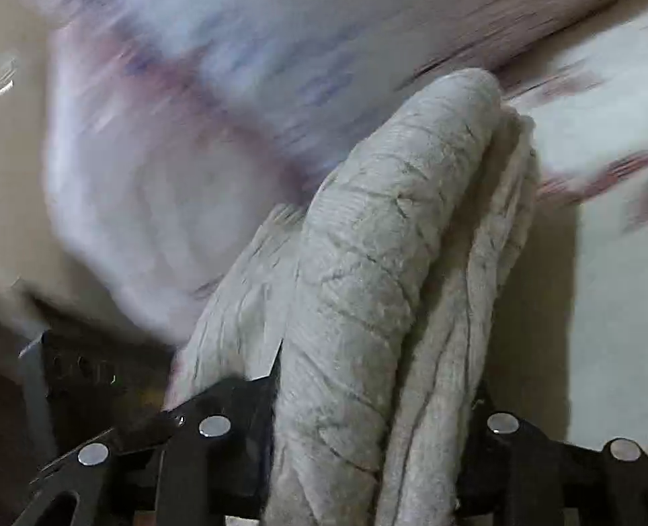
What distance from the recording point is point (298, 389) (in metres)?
0.079

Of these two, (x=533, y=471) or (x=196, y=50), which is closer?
(x=533, y=471)

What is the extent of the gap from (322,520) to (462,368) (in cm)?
4.2

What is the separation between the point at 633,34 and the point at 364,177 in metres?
0.167

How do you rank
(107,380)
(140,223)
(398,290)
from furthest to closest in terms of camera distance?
(140,223) → (107,380) → (398,290)

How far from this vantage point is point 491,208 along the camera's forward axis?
0.329ft

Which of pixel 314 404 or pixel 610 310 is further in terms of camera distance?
pixel 610 310

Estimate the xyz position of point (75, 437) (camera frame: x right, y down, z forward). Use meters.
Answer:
(-0.138, 0.096, 0.183)

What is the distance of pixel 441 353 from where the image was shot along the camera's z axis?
0.274ft

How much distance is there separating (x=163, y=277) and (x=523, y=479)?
1.584 ft

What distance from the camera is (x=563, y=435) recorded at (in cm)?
11.3

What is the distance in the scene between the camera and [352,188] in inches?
3.63

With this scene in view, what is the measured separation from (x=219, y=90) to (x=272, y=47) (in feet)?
0.281

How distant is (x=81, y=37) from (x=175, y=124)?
0.446ft

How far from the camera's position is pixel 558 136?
16.6cm

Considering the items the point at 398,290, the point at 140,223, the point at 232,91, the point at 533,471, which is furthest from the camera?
the point at 140,223

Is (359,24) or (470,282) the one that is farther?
(359,24)

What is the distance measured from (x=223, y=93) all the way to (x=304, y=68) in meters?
0.089

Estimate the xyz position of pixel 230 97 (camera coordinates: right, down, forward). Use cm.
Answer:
(-7.2, -12.3, 29.0)

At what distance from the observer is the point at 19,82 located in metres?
0.508

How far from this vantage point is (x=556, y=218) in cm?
15.3

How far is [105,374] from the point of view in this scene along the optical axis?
235 millimetres

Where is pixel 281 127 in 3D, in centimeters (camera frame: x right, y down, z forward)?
(-3.3, -10.1, 29.9)
